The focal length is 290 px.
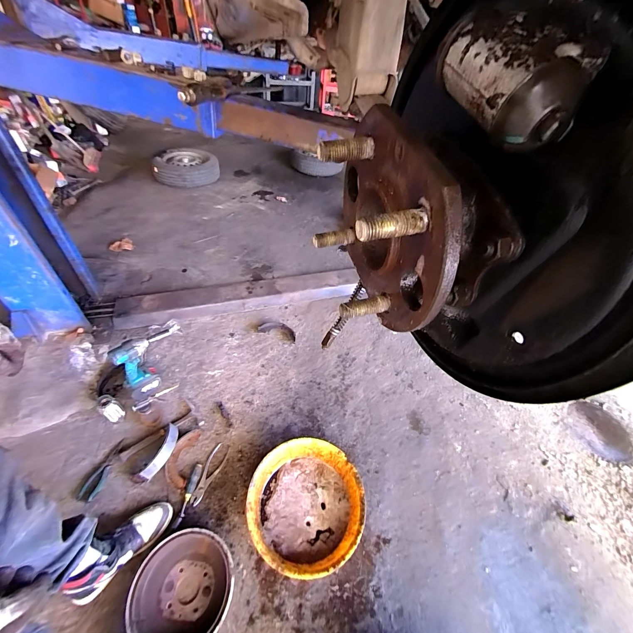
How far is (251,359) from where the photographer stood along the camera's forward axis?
4.428 feet

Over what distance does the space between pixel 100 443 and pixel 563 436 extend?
5.923ft

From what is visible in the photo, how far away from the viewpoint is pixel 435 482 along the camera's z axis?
1.04m

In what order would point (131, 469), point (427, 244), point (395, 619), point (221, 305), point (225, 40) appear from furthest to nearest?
point (225, 40) > point (221, 305) > point (131, 469) > point (395, 619) > point (427, 244)

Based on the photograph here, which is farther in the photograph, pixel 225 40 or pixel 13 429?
pixel 225 40

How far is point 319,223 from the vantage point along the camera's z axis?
2.33m

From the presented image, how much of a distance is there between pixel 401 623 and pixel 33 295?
1627 mm

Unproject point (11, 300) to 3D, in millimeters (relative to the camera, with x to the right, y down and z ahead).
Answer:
(-1156, -62, 1092)

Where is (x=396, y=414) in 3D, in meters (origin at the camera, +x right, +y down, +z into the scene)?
(0.340, 0.416, 1.216)

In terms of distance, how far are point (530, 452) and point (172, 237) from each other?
7.731 ft

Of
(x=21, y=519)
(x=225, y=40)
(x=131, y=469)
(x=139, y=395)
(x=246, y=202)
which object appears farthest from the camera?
(x=246, y=202)

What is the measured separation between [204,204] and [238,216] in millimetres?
347

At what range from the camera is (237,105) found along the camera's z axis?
558mm

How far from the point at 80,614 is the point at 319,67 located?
7.215 feet

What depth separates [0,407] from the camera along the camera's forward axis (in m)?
1.00

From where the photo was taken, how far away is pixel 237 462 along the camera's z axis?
40.79 inches

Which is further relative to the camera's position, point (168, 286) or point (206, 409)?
point (168, 286)

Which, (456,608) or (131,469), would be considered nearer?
(456,608)

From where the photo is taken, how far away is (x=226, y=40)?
1795mm

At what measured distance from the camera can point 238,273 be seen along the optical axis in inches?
70.97

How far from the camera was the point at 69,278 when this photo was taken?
4.481ft

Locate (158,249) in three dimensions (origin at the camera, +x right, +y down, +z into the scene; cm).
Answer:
(-106.5, -44.9, 193.6)

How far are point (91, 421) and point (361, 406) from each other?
1047mm
